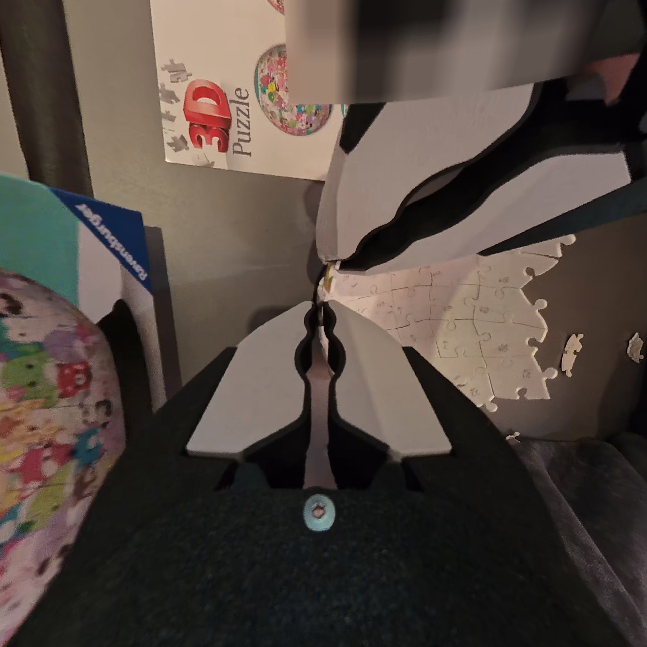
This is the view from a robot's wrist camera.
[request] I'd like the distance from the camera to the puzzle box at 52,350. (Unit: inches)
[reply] 3.6in
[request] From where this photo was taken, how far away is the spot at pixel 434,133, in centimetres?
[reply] 6.4cm
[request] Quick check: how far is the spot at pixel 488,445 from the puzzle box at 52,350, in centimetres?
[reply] 13.5cm
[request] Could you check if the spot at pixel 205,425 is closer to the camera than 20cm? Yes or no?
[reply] yes
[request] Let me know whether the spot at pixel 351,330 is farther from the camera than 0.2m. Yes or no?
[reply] no
